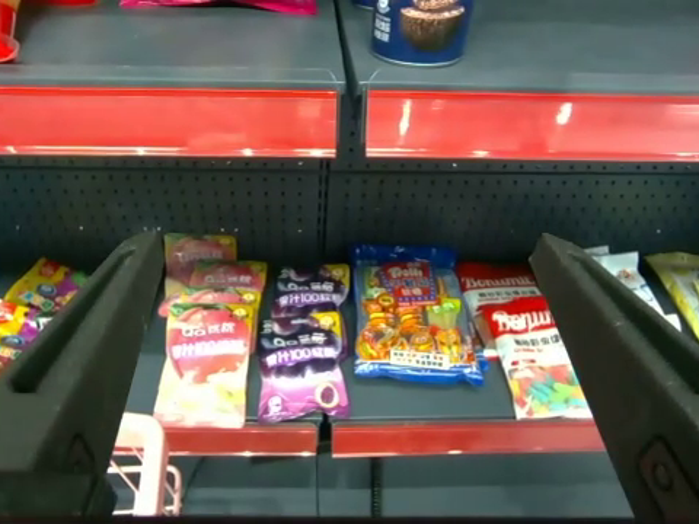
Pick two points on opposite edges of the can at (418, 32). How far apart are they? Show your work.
Actual size ≈ 6.2 cm
Edge pixels: (372, 32), (466, 32)
Size in pixels = 466 − 372 = 94 px
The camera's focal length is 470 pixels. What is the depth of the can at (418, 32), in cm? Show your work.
Depth = focal length × actual size ÷ size in pixels = 470 × 6.2 ÷ 94 = 31.0 cm
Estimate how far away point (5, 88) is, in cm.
27.7
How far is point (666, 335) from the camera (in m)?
0.09
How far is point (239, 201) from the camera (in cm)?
69.1
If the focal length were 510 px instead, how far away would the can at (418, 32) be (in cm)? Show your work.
Depth = focal length × actual size ÷ size in pixels = 510 × 6.2 ÷ 94 = 33.6 cm
